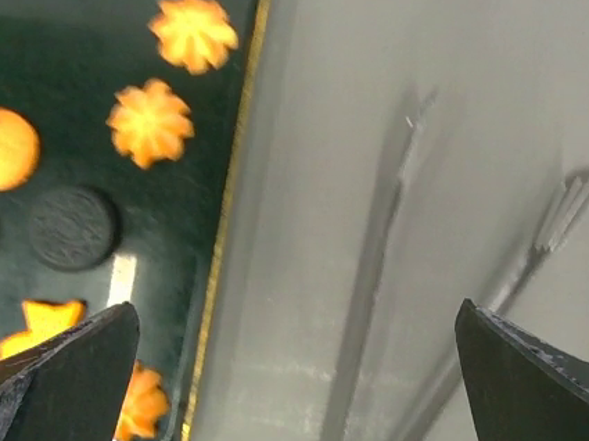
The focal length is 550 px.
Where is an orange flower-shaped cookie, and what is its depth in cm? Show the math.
Pixel: (194, 32)
Opposite edges: (160, 46), (228, 18)
Span in pixels = sqrt((228 - 160)^2 + (46 - 18)^2) = 74 px
Physical span: about 4.1 cm
Depth = focal length * physical span / span in pixels = 550 * 4.1 / 74 = 30.5 cm
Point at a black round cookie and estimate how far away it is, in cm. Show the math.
Pixel: (71, 229)
Opposite edges: (28, 228), (117, 228)
Span in pixels = 117 - 28 = 89 px
Physical span: about 4.6 cm
Depth = focal length * physical span / span in pixels = 550 * 4.6 / 89 = 28.4 cm
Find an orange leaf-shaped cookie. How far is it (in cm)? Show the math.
Pixel: (146, 404)
Opposite edges: (136, 436), (156, 372)
Span in pixels = sqrt((156 - 136)^2 + (436 - 372)^2) = 67 px
Physical span: about 3.4 cm
Depth = focal length * physical span / span in pixels = 550 * 3.4 / 67 = 27.9 cm
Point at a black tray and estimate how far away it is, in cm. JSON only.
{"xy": [28, 0], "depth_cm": 29.4}
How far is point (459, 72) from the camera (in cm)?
32.6
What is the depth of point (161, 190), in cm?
30.0
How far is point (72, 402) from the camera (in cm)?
10.7
